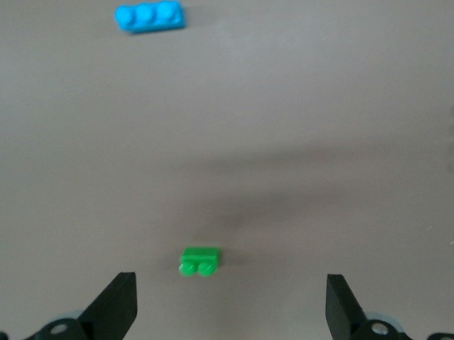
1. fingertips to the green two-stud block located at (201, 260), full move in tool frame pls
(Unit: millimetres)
81 mm left, 151 mm down and 393 mm forward.
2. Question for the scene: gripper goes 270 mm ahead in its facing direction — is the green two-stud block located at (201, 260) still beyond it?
Yes.
